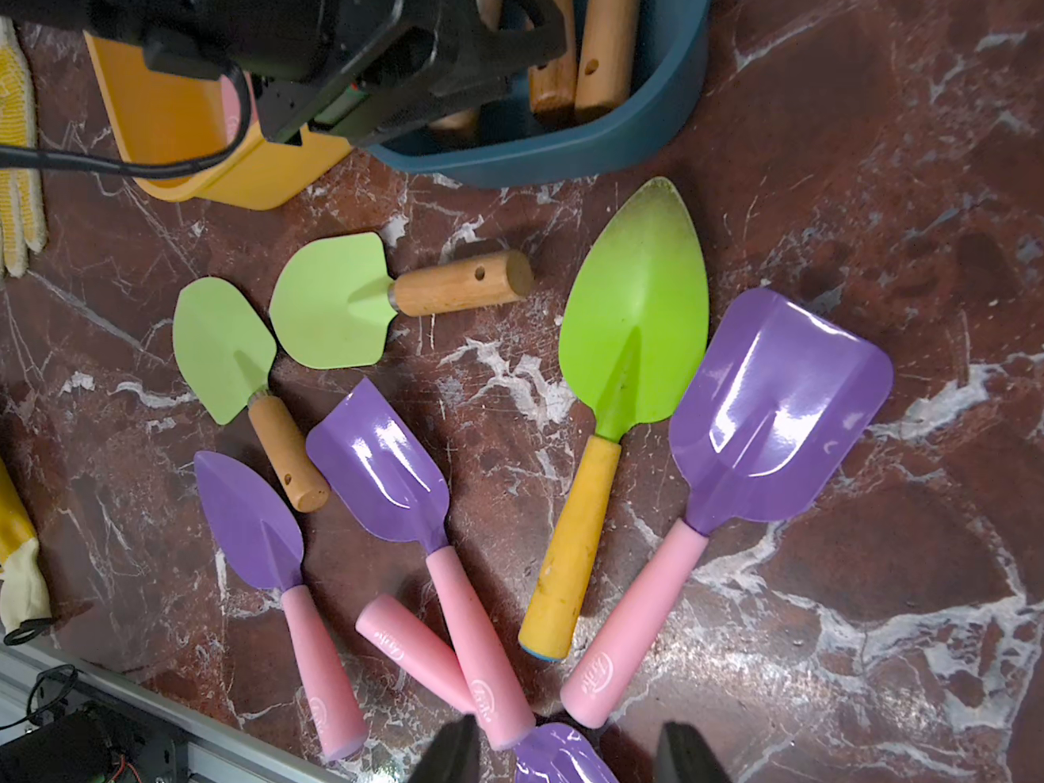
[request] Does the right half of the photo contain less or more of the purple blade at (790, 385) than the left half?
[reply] More
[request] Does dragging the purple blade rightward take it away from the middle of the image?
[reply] Yes
